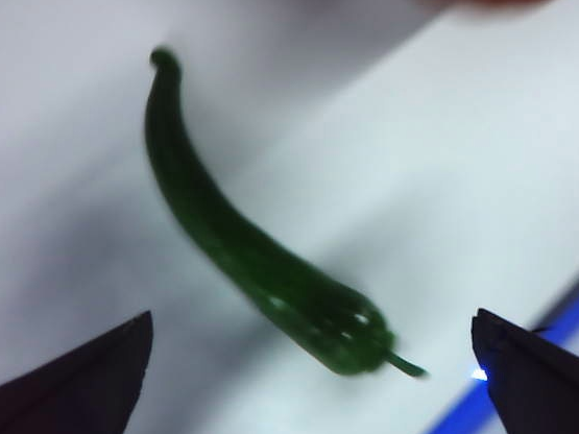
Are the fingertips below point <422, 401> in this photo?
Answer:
no
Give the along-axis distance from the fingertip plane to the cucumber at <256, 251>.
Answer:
6.0 cm
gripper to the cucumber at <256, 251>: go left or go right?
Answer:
left
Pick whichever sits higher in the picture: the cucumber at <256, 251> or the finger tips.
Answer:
the cucumber at <256, 251>
